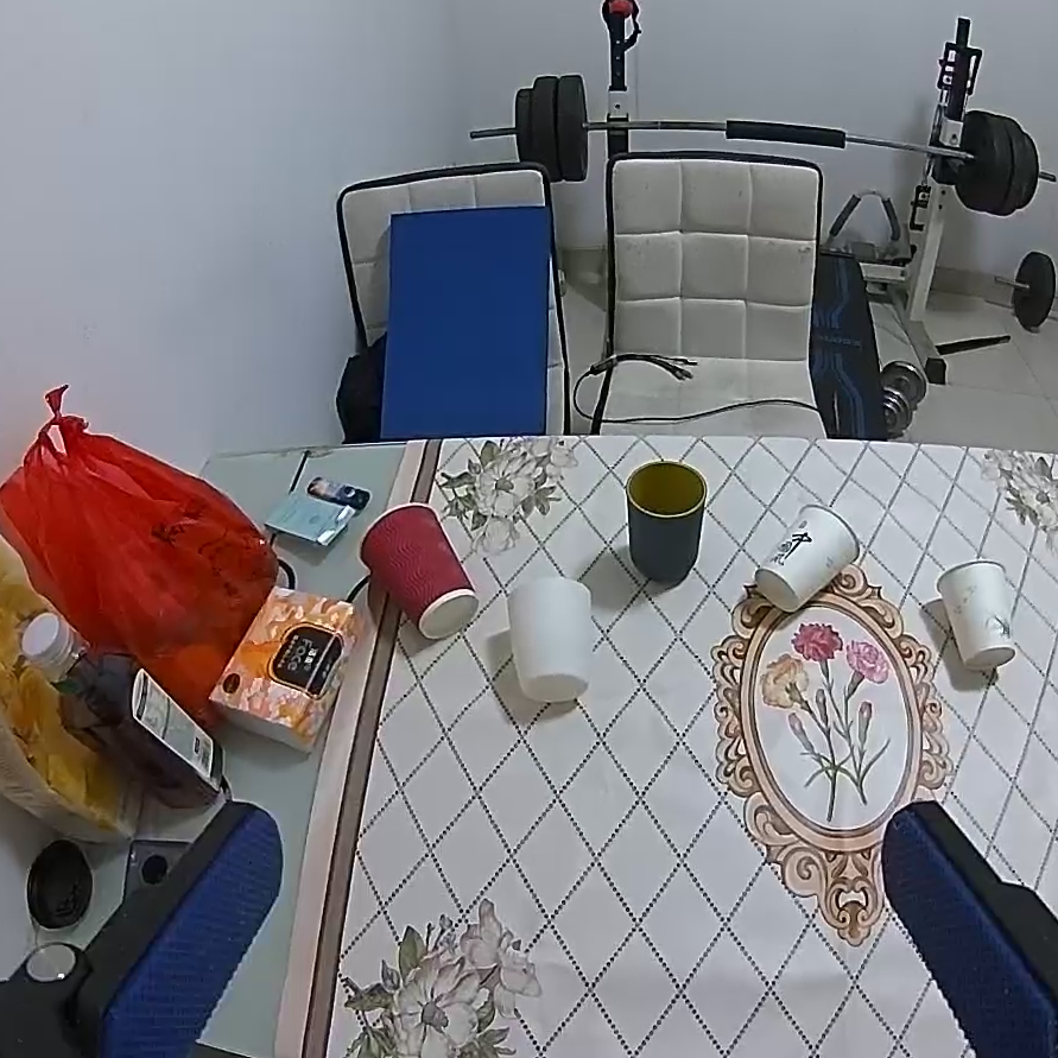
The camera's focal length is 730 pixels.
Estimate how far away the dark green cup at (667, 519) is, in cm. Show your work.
Actual size ≈ 11.9 cm
Endpoints: (667, 462), (667, 583)
Size in pixels = 583 − 462 = 121 px
Distance from the camera = focal length × actual size ÷ size in pixels = 730 × 11.9 ÷ 121 = 71.8 cm
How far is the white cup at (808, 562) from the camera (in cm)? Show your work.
Actual size ≈ 11.1 cm
Endpoints: (774, 607), (842, 519)
Size in pixels = √((842 − 774)² + (607 − 519)²) = 111 px
Distance from the camera = focal length × actual size ÷ size in pixels = 730 × 11.1 ÷ 111 = 73.0 cm
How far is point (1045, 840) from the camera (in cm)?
53.9
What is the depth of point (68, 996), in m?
0.06
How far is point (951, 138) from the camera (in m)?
1.76
